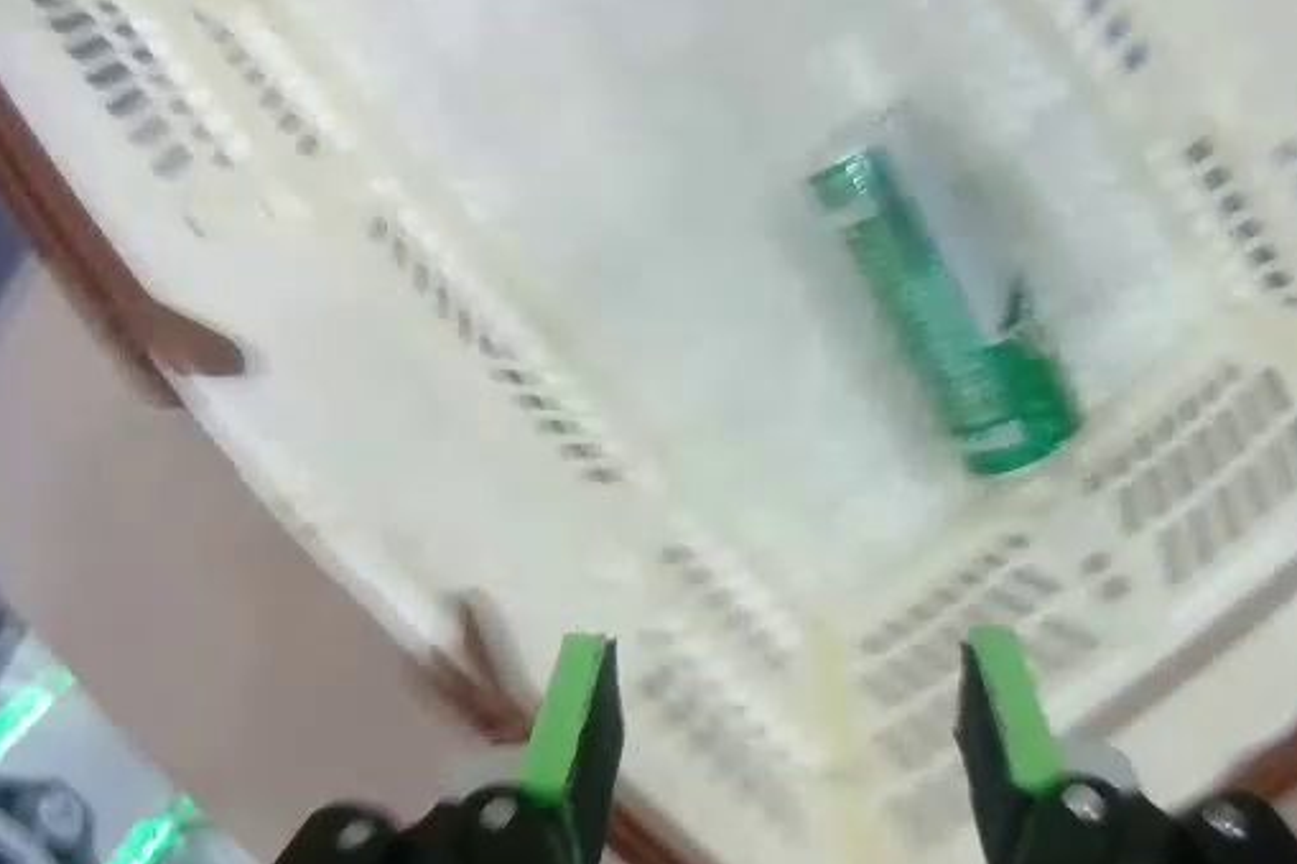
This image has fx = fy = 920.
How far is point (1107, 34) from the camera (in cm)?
27.6
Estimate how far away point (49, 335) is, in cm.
37.1
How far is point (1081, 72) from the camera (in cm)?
32.0
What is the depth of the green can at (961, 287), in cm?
32.5
